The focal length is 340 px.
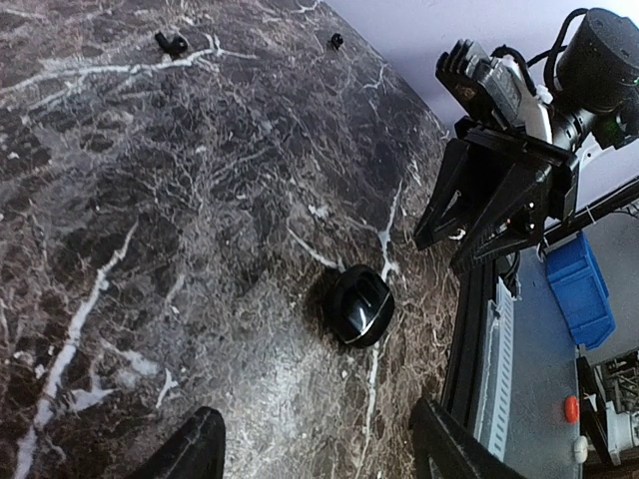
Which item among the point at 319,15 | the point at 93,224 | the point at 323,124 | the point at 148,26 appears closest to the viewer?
the point at 93,224

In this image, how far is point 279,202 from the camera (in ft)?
0.740

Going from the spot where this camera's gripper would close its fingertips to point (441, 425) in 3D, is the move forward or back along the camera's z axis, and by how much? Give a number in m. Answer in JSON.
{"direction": "back", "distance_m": 0.020}

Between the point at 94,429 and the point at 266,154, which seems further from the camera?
the point at 266,154

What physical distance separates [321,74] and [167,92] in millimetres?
208

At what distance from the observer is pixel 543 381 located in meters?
0.396

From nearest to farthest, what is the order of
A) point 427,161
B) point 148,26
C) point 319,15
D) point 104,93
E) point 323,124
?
point 104,93 < point 148,26 < point 323,124 < point 427,161 < point 319,15

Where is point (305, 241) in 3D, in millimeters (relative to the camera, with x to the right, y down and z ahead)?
(-4, 1, 225)

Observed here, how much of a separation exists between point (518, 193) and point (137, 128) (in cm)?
22.9

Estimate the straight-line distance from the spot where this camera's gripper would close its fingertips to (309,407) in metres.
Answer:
0.087

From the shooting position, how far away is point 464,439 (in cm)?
6.5

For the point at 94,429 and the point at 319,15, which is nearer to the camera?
the point at 94,429

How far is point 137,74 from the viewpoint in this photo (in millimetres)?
195

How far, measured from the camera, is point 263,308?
0.599ft

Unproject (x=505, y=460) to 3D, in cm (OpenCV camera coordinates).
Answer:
(19.6, 22.1, 25.8)

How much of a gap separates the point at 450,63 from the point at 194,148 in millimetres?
158

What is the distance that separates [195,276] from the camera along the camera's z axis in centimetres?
16.5

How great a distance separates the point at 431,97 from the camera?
0.631 meters

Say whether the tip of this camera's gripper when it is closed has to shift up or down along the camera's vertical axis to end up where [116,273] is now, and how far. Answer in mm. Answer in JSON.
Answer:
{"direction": "up", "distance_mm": 39}

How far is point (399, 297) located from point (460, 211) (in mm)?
83

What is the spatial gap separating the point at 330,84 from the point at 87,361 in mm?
353

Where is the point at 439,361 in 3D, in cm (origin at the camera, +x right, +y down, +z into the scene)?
(10.7, 10.1, 26.1)

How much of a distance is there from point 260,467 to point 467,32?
2.341ft

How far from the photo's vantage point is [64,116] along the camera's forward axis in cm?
14.9

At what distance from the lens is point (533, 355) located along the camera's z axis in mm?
402

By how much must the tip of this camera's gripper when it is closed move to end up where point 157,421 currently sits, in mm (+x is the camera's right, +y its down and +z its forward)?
(-68, 23, 30)

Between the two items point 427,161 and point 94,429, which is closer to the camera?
point 94,429
